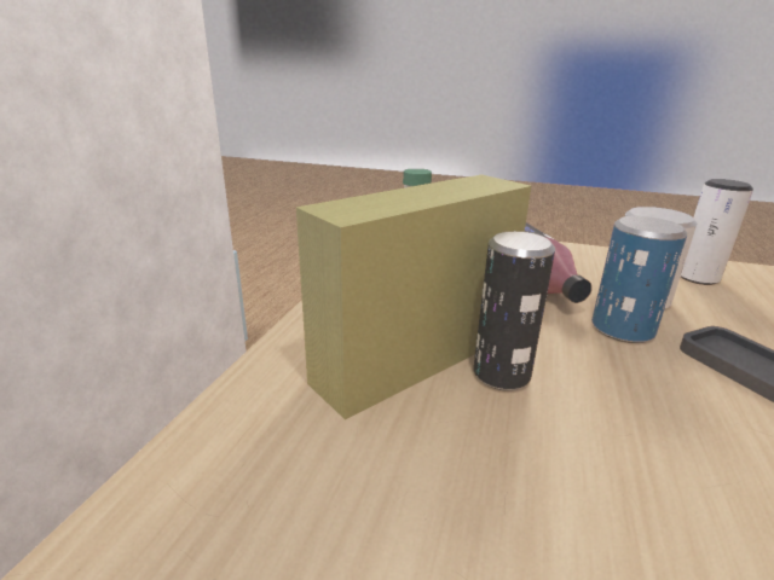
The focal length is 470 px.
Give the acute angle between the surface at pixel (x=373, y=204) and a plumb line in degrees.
About 90 degrees

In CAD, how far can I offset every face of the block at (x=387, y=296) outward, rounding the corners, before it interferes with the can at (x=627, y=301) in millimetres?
About 101 millimetres

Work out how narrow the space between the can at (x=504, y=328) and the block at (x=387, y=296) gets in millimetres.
About 13 millimetres

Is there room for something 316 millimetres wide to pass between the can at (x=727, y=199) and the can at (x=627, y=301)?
No

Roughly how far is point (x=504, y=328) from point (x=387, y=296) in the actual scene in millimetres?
About 105 millimetres

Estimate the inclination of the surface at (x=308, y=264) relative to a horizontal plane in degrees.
About 90 degrees

